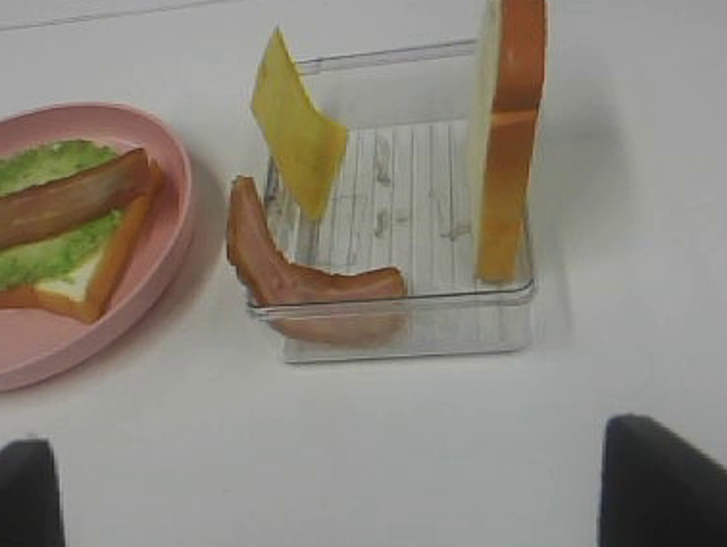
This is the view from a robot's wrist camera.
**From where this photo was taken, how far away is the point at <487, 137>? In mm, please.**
423 millimeters

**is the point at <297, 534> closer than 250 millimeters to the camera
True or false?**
false

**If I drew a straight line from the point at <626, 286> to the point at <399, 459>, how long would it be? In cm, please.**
14.1 centimeters

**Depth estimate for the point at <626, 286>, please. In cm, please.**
47.2 centimeters

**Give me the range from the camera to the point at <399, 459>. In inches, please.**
16.9 inches

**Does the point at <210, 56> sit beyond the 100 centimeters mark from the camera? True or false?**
false

